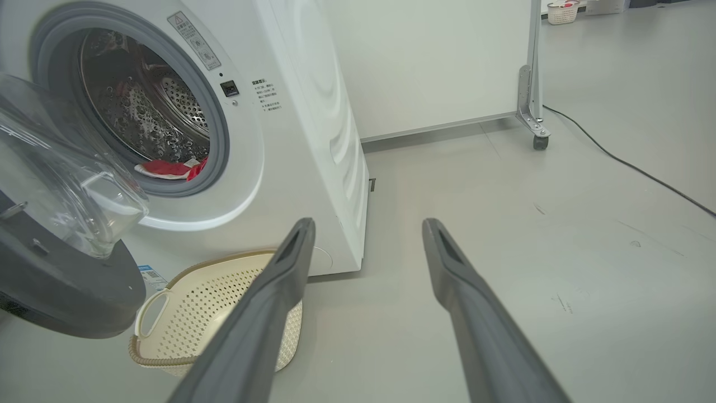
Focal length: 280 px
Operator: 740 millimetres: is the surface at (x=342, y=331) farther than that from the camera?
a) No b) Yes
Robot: a
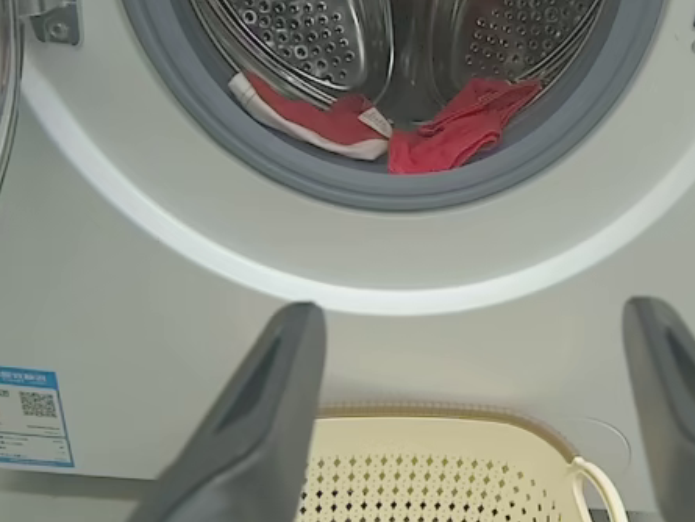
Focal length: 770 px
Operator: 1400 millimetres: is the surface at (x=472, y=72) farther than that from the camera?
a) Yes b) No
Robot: b
